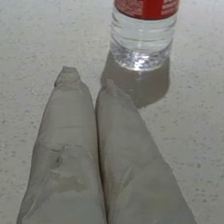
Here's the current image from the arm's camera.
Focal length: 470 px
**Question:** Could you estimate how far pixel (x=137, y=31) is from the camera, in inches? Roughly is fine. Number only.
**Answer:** 18

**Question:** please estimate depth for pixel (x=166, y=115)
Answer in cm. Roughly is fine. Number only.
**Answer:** 43

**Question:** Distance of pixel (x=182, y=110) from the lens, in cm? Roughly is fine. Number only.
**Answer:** 43

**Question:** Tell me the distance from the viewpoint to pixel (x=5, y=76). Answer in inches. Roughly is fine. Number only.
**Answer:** 18

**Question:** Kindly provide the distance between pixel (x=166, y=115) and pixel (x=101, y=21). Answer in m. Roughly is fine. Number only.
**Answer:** 0.17

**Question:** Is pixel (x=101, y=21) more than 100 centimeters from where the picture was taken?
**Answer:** Nope

